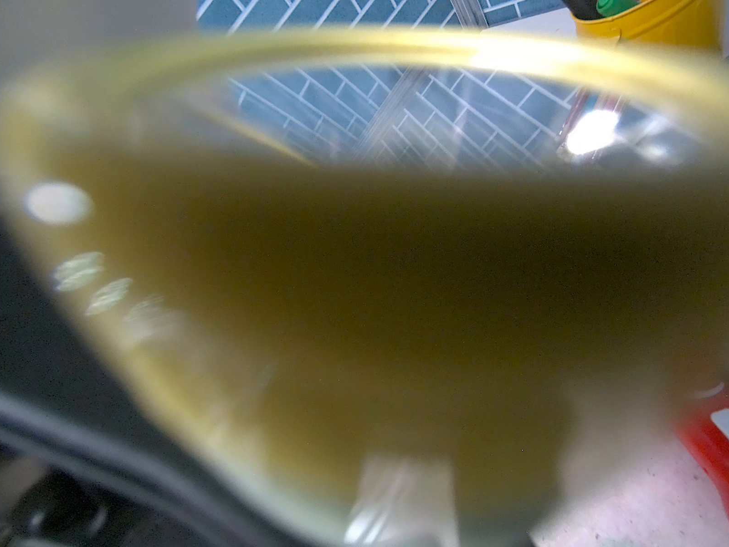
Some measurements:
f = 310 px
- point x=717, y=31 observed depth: 8.4 in
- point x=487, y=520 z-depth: 2.4 in
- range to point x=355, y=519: 2.0 in
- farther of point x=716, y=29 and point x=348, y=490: point x=716, y=29
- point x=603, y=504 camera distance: 6.9 in
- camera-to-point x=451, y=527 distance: 2.7 in
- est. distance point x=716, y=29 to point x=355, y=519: 14.5 in
